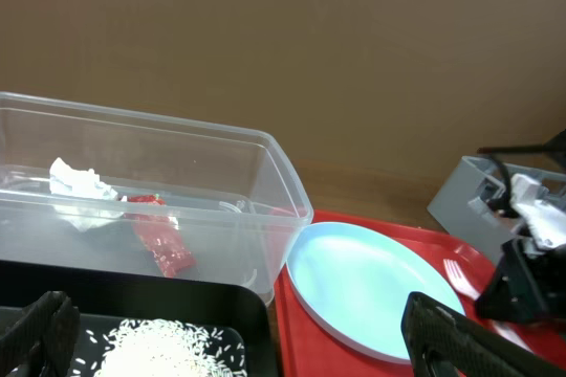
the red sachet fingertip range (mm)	170
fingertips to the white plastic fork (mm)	413
